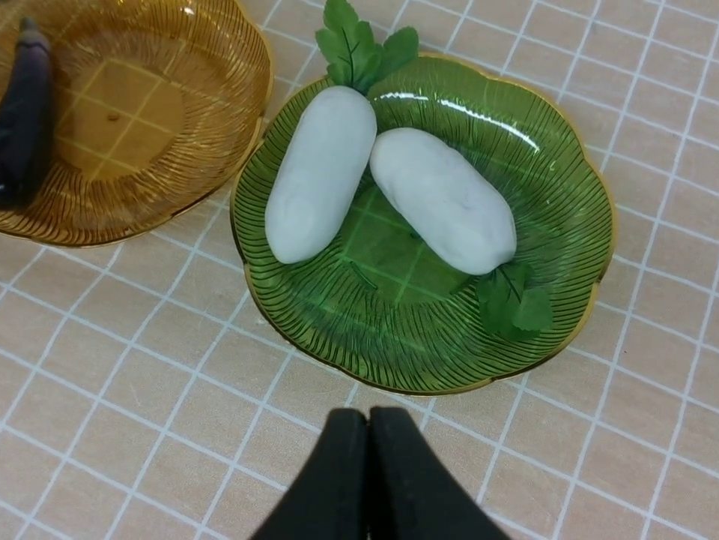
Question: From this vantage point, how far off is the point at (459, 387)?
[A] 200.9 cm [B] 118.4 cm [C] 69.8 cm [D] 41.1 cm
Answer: D

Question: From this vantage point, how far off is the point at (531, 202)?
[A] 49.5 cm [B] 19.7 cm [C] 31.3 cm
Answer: A

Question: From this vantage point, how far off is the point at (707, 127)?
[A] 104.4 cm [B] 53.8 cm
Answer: B

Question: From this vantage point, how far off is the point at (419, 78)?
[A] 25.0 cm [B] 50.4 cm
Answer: B

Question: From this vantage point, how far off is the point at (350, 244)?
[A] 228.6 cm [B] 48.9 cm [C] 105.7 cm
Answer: B

